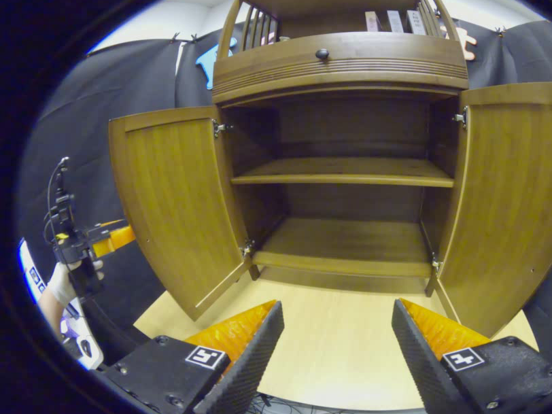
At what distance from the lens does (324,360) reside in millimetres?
364

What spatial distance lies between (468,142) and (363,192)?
0.483 meters

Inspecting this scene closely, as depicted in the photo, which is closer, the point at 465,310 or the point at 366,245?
the point at 465,310

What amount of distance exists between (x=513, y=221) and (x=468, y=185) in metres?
0.158

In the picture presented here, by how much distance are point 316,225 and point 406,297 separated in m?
0.437

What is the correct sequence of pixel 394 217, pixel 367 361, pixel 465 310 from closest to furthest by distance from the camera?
pixel 465 310 → pixel 367 361 → pixel 394 217

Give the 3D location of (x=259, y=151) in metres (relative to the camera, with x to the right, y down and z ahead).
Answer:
(-0.062, -0.203, 0.686)

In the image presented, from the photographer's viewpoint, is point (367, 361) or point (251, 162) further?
point (251, 162)

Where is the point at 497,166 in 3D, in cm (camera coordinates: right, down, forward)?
(32.2, -8.1, 19.2)

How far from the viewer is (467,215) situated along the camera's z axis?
0.976 ft

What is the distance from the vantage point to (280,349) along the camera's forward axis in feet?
1.382

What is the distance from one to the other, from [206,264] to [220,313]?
0.684 ft

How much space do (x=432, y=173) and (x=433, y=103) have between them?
279mm

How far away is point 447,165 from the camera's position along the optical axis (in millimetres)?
384

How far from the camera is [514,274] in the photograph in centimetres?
14.0

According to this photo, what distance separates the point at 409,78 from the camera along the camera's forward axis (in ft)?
0.945

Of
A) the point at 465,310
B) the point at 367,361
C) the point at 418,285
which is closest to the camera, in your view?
the point at 465,310

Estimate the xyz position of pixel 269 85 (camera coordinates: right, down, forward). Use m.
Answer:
(-0.036, -0.303, 0.416)

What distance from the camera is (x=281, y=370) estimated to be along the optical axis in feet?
1.184

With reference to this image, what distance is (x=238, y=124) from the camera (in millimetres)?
572

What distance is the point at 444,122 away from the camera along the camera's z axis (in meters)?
0.383

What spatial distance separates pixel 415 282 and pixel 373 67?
680mm

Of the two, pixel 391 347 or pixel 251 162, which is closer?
pixel 391 347
